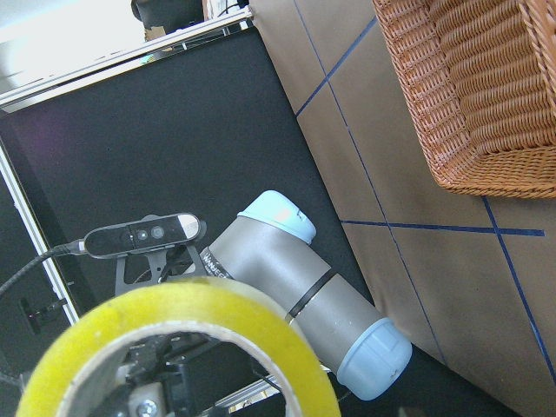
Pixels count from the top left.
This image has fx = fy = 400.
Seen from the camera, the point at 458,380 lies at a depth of 95.1 cm.
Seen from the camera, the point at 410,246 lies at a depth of 93.5 cm.
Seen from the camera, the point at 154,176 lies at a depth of 134.0 cm.
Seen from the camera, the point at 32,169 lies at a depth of 129.0 cm.
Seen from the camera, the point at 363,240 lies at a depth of 123.8 cm.
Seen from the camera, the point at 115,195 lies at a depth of 132.2 cm.
